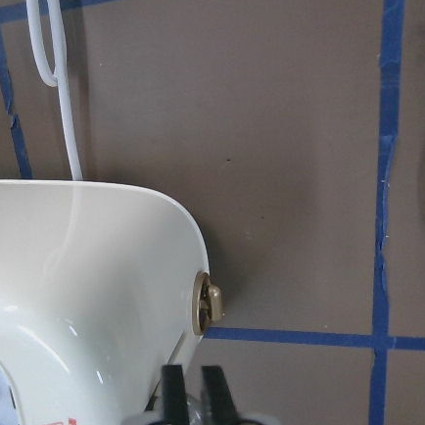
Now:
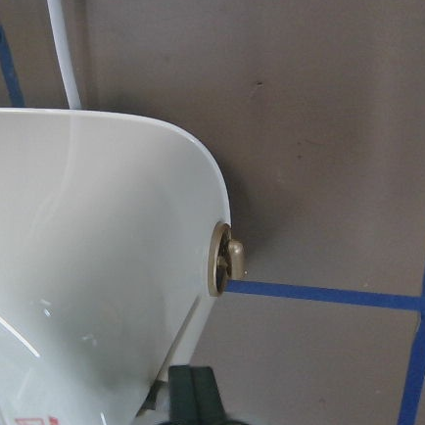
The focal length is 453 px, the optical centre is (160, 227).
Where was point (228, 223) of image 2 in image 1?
[207, 272]
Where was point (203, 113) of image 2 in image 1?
[184, 183]
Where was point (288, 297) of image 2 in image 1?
[261, 341]
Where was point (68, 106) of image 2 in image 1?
[71, 178]
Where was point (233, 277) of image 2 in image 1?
[213, 318]
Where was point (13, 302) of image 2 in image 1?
[44, 320]
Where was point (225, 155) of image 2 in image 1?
[203, 217]
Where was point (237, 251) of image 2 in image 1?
[216, 294]
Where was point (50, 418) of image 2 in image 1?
[69, 420]
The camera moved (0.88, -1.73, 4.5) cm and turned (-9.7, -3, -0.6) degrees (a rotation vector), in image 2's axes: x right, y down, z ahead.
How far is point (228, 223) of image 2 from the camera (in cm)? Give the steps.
In image 1: (207, 272)
Lens distortion: small
Without the rotation = (207, 272) rotated by (9.7, 3, 0.6) degrees = (231, 196)
Shift in y = 196 - 223 = -27 px
Pixels from centre = 196 - 227 = -31 px
Depth = (focal length × move down - pixels from centre × move ahead) / shift = (453 × (-1.73) - (-31) × 4.5) / (-27) = (-783.69 - (-139.5)) / (-27) = -644.19 / (-27) = 23.9 cm
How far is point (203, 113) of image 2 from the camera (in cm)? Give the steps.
In image 1: (184, 183)
Lens distortion: small
Without the rotation = (184, 183) rotated by (9.7, 3, 0.6) degrees = (210, 104)
Shift in y = 104 - 113 = -9 px, too small to triangulate
Depth by eye ≈ 24.7 cm
